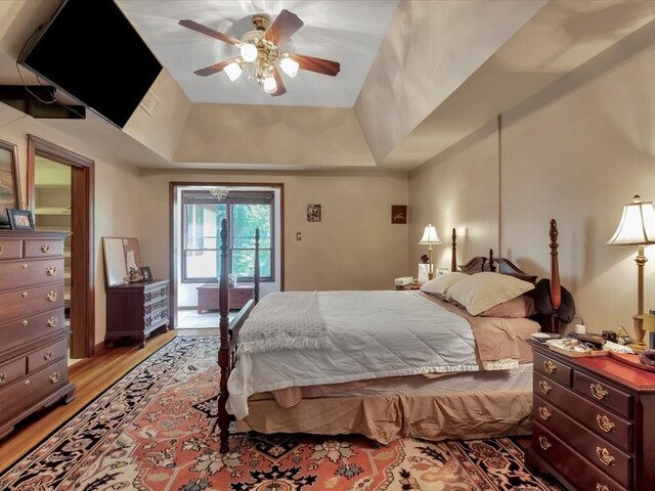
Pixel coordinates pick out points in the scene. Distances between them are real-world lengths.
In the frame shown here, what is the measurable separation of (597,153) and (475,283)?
1.11 meters

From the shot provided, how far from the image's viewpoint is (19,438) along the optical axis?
2.16m

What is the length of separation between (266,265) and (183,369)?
146 inches

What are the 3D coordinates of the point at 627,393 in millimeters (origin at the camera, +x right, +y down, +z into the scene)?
(1164, 573, 1262)

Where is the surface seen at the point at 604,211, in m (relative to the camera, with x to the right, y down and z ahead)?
(1.68, -0.21, 1.97)

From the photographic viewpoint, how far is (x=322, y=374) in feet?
6.60

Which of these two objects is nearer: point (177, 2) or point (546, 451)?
point (546, 451)

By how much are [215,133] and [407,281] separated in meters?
3.20

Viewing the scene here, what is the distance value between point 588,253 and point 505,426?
4.10ft

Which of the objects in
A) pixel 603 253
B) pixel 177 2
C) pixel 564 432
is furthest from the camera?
pixel 177 2

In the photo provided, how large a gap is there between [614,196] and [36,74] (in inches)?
146

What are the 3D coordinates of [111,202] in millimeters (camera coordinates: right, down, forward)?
(-2792, -561, 4199)

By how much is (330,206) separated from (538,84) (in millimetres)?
3191

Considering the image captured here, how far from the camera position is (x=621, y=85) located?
6.06ft

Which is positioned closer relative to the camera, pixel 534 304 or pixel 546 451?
pixel 546 451

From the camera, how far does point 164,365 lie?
3.42 meters

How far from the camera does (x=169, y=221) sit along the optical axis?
16.1 ft

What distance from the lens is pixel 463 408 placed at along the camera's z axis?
6.98 ft

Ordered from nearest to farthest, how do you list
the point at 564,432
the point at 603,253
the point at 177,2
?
the point at 564,432 < the point at 603,253 < the point at 177,2

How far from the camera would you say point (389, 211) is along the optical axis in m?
5.19

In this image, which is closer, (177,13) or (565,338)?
(565,338)

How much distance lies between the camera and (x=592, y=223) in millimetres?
2049

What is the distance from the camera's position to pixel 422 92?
8.85ft
